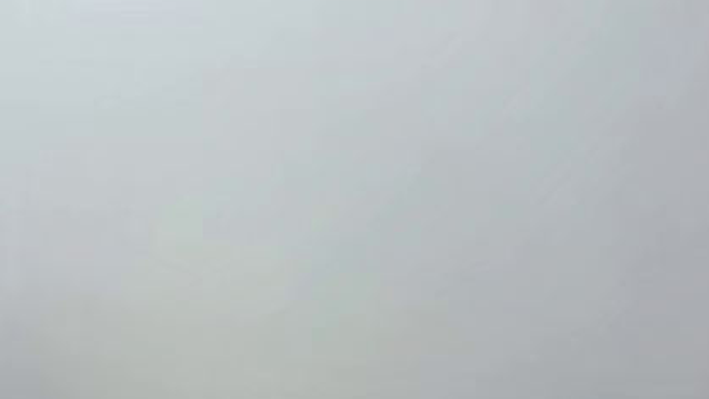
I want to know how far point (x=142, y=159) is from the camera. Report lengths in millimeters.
583

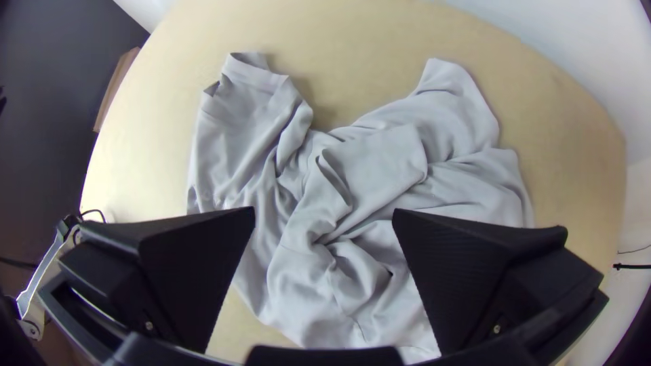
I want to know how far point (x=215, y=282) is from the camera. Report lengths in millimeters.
70

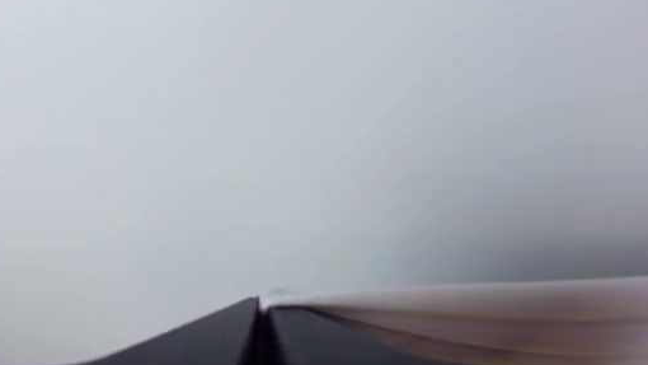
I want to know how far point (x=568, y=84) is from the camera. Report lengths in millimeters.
380

